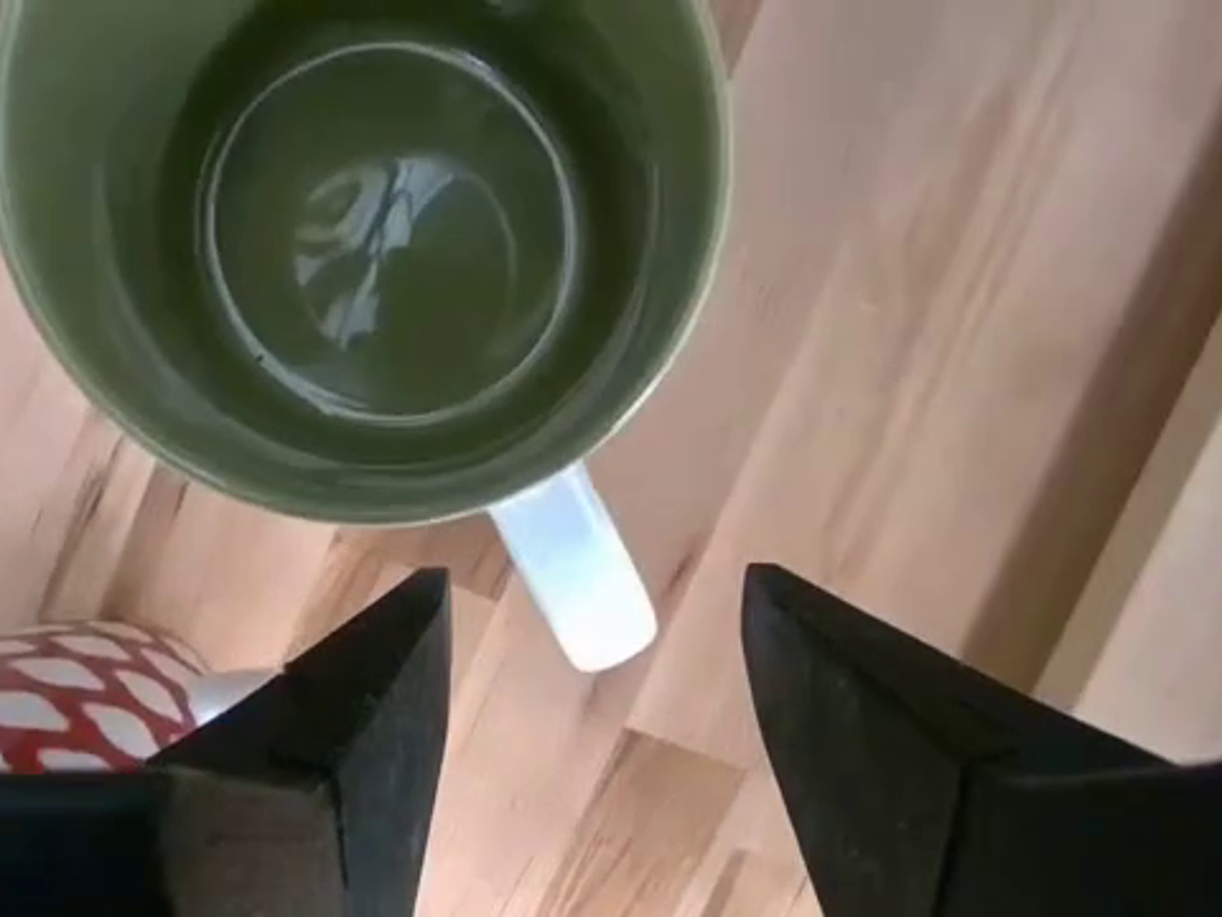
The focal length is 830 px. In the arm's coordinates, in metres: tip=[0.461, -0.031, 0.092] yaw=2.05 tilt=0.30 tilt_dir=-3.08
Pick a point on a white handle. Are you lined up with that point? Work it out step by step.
White handle: pixel (574, 584)
Going straight down, the gripper lands at: (584, 573)
Error right in the image ≈ -0.002 m
Error up in the image ≈ -0.001 m
Image right, in the arm's axes = (cos(yaw), sin(yaw)) = (cos(2.05), sin(2.05)) = (-0.461, 0.887)
Image up, in the arm's axes = (-sin(yaw), cos(yaw)) = (-0.887, -0.461)
Move = error right * image right + error up * image up = -0.002 * (-0.461, 0.887) + (-0.001) * (-0.887, -0.461) = (0.002, -0.001) m
New position = tip + move = (0.461, -0.031) + (0.002, -0.001) = (0.463, -0.032) m
Length of the move = sqrt(0.002^2 + (-0.001)^2) = 0.002 m
Lined up (within 0.02 m)? 0.002 < 0.02, so yes
